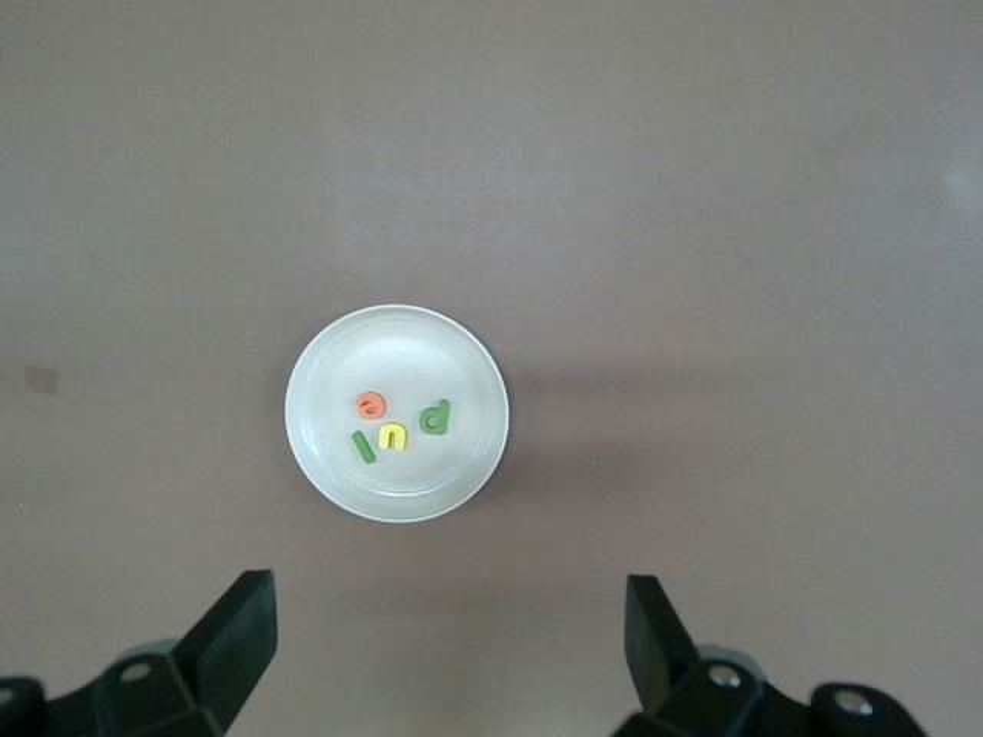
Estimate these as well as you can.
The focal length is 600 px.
Q1. check: width of the plate < 30 centimeters? Answer yes or no.
A1. Yes

Q2. How far into the scene is the plate, counting from the camera (cm)?
A2. 54.4 centimeters

